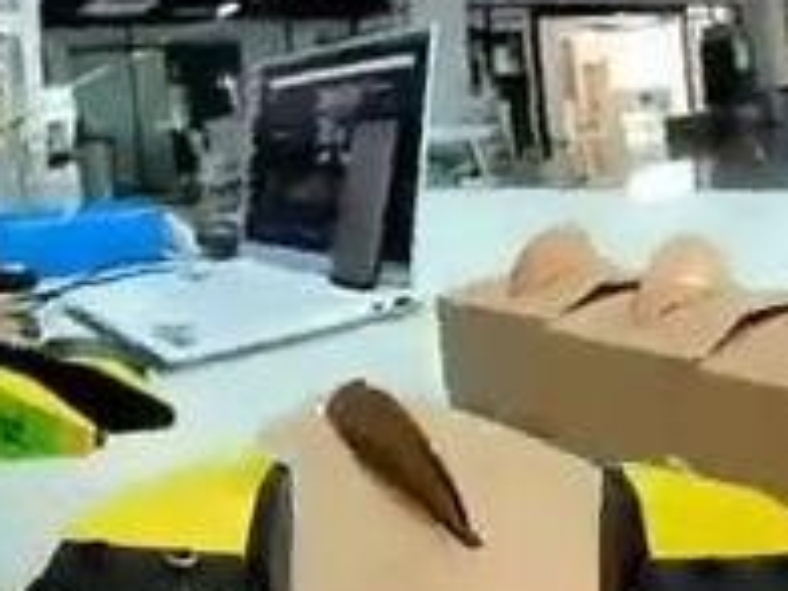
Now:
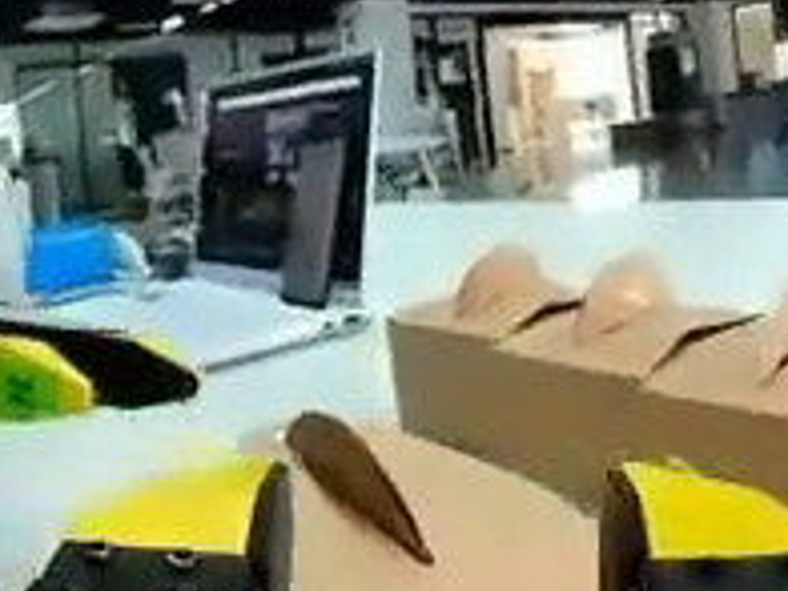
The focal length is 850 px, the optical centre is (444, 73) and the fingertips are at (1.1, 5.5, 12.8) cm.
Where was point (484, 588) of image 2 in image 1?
[536, 572]
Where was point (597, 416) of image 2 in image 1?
[654, 396]
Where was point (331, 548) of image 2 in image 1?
[376, 530]
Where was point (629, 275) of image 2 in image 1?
[686, 256]
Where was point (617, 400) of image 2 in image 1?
[674, 380]
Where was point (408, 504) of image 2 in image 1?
[456, 484]
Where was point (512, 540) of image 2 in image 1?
[567, 522]
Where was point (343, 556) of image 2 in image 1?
[388, 539]
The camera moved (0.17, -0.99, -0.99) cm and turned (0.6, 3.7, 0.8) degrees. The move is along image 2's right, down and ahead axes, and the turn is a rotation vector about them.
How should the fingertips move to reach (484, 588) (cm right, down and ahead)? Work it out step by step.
Match in image 1: (536, 572)
Lens distortion: too large to triangulate
Estimated depth ≈ 17.3 cm
Right of the camera ≈ 0.9 cm
Down from the camera ≈ 12.1 cm
Offset = (right, down, depth) − fingertips = (0.9, 12.1, 17.3) − (1.1, 5.5, 12.8) = (-0.2, 6.6, 4.5) cm
Would closing now pinch that exact spot? no
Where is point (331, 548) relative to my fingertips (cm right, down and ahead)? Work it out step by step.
Match in image 1: (376, 530)
Lens distortion: too large to triangulate
Estimated depth ≈ 17.9 cm
Right of the camera ≈ -2.7 cm
Down from the camera ≈ 11.4 cm
Offset = (right, down, depth) − fingertips = (-2.7, 11.4, 17.9) − (1.1, 5.5, 12.8) = (-3.8, 5.9, 5.1) cm
Would closing now pinch that exact spot? no
